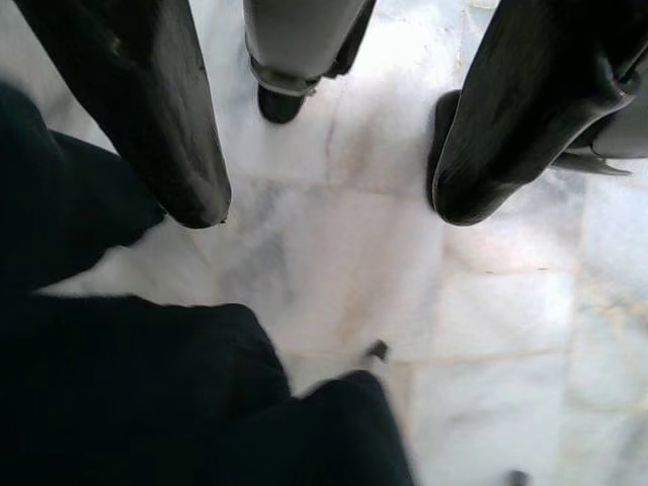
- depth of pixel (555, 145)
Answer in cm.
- ~6.7 centimetres.
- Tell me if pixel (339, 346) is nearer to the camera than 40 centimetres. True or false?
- False.
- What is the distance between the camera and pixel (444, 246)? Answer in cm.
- ~65.6 centimetres.
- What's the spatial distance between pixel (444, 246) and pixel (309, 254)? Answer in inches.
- ~8.6 inches.
